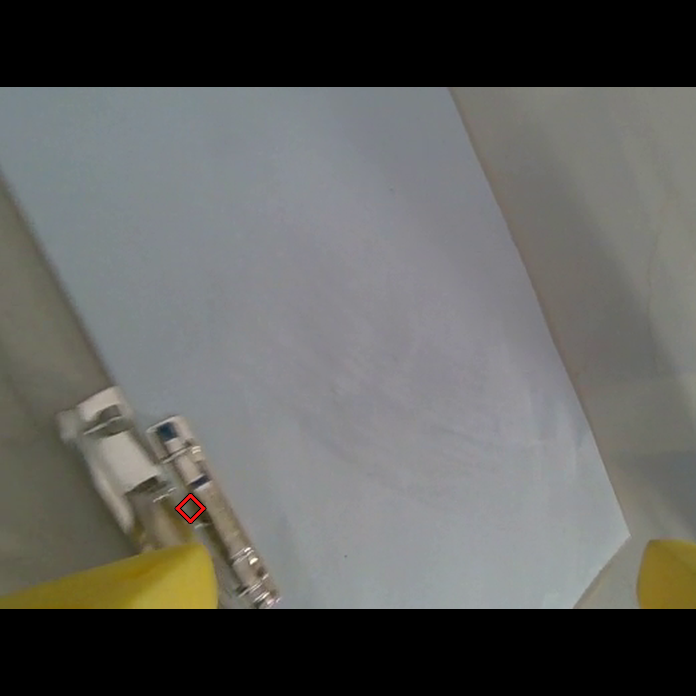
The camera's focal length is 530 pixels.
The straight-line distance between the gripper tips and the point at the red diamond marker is eleven centimetres.
